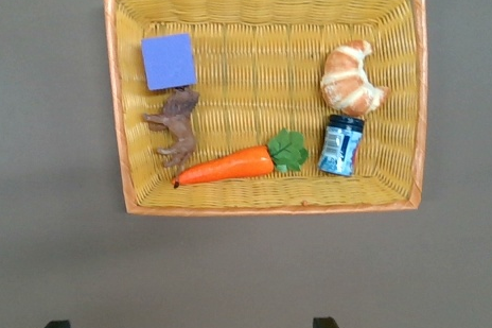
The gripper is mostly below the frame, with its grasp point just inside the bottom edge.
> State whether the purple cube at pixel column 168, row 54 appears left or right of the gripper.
Left!
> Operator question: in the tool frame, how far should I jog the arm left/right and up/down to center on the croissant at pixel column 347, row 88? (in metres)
It's 0.177 metres to the right and 0.129 metres up in the gripper's frame.
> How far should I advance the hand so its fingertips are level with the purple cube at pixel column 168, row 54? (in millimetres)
About 355 millimetres.
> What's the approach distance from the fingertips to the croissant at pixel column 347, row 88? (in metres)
0.379 metres more.
